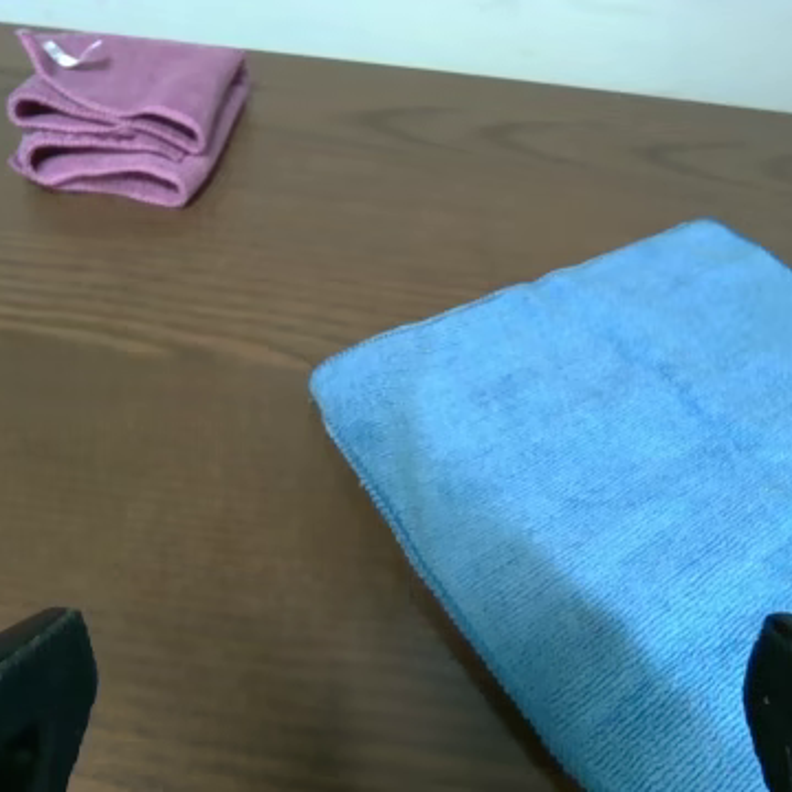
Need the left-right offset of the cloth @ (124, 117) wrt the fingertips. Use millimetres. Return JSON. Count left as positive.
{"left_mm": 154}
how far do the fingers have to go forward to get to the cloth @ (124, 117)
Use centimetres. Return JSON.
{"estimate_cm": 33.0}
